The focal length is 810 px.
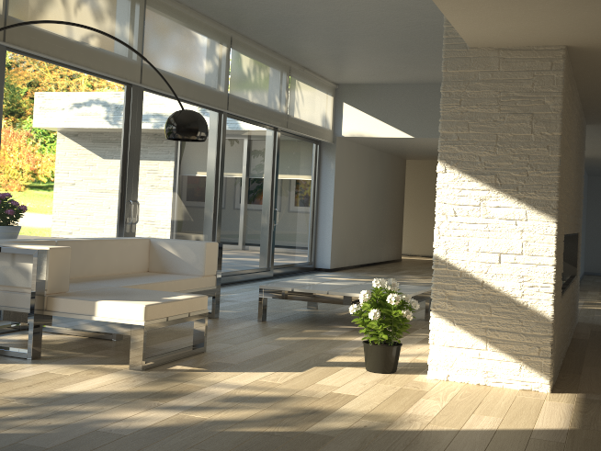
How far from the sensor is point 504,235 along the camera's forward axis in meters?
4.66

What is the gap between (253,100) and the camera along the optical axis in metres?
10.2

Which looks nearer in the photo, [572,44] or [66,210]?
[572,44]

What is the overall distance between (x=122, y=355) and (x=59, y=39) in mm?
2929

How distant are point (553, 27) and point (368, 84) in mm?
8926

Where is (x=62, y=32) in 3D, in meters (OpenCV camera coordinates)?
(-1.96, -1.59, 6.67)

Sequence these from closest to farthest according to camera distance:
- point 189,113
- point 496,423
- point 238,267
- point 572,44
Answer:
point 496,423 → point 572,44 → point 189,113 → point 238,267

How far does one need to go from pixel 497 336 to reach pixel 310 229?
335 inches

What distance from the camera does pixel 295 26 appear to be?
30.1 ft

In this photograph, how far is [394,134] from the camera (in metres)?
12.8

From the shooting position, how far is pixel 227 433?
345 cm

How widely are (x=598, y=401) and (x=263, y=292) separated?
3160mm

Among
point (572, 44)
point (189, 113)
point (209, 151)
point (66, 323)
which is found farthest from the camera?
point (209, 151)

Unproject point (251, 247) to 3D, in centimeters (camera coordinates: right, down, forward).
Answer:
(-65, 29, 1080)

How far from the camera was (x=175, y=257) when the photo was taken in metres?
6.81

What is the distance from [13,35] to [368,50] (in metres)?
5.20

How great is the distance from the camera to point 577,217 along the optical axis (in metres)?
6.94

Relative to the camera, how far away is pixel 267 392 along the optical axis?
4242 mm

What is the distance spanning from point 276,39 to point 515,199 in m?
5.91

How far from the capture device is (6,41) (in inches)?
240

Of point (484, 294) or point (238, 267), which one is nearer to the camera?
point (484, 294)

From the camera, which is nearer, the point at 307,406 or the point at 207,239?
the point at 307,406

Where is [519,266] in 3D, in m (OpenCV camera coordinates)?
(1.24, 0.23, 4.62)
